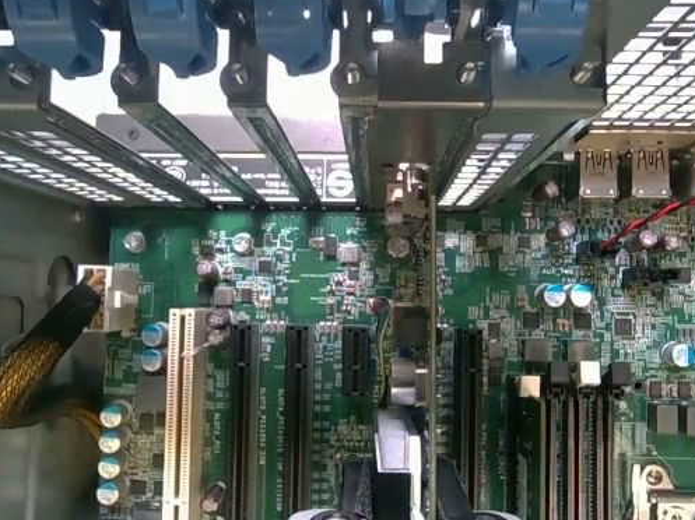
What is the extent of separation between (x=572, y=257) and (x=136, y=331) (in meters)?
0.166

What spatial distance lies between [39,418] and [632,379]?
0.664 feet

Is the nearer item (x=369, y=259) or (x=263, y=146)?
(x=263, y=146)

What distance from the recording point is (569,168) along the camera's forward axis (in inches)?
7.68

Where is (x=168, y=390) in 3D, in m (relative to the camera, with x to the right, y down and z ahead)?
(-0.063, 0.046, 0.193)

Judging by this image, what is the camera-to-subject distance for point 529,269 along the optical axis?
0.203 meters

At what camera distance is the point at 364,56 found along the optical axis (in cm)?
9.9

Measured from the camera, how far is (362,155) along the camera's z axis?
0.131 meters

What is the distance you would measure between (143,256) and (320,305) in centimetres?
7.1

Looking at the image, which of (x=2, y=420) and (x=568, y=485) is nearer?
(x=2, y=420)

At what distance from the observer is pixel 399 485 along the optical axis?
0.130 meters

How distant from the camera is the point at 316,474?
7.94 inches

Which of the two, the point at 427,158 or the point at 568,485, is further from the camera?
the point at 568,485

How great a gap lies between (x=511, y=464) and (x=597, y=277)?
7.6 cm

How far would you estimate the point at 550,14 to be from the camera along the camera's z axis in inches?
3.30

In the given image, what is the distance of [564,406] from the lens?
194mm

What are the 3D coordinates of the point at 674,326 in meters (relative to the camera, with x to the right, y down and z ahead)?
(0.120, 0.024, 0.198)

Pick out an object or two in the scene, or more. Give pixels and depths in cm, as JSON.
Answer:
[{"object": "circuit board", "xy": [329, 277], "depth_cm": 20.7}]
